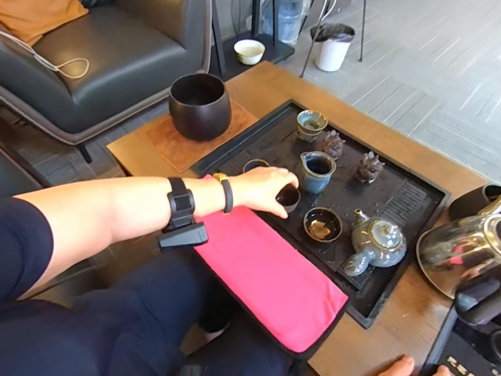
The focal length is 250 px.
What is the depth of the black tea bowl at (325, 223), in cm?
49.9
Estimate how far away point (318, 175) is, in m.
0.515
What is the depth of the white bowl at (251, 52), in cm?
163.6
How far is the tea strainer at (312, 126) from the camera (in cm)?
64.8
